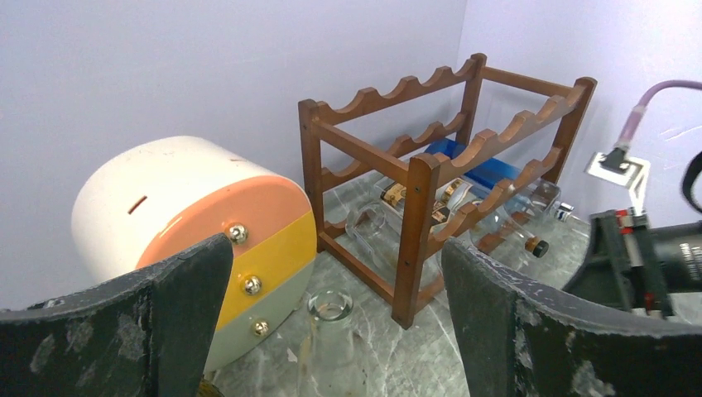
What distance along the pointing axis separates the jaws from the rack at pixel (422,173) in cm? 17 cm
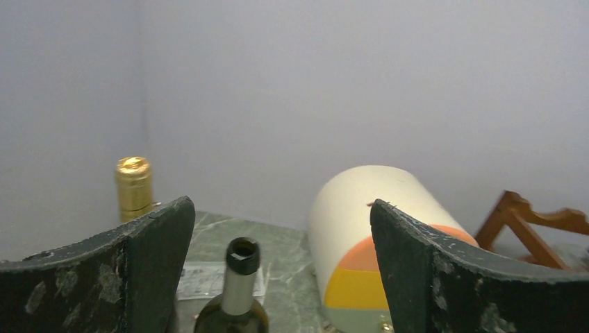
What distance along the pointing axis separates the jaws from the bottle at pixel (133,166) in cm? 8 cm
